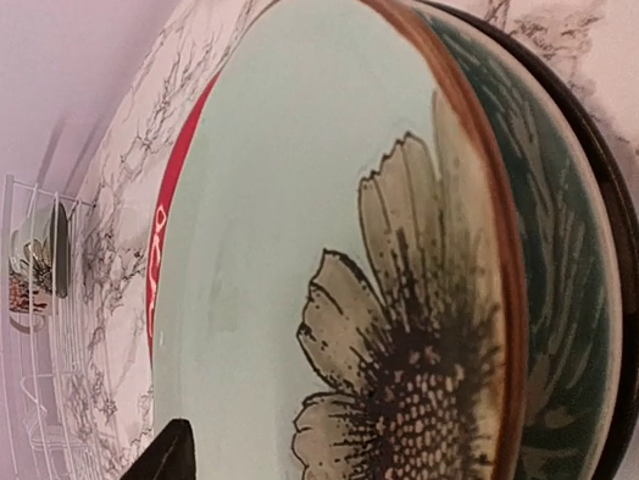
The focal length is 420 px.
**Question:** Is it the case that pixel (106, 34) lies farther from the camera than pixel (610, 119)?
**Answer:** yes

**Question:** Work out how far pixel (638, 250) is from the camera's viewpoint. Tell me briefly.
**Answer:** Estimated at 0.066 metres.

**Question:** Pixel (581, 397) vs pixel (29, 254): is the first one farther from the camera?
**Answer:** no

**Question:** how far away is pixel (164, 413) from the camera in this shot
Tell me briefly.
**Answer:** 0.183 metres or so.

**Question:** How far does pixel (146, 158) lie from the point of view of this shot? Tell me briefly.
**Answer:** Approximately 0.330 metres.

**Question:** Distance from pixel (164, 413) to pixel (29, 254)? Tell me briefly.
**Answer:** About 0.327 metres.

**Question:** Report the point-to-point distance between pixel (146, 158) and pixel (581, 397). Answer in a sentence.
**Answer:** It's about 0.343 metres.

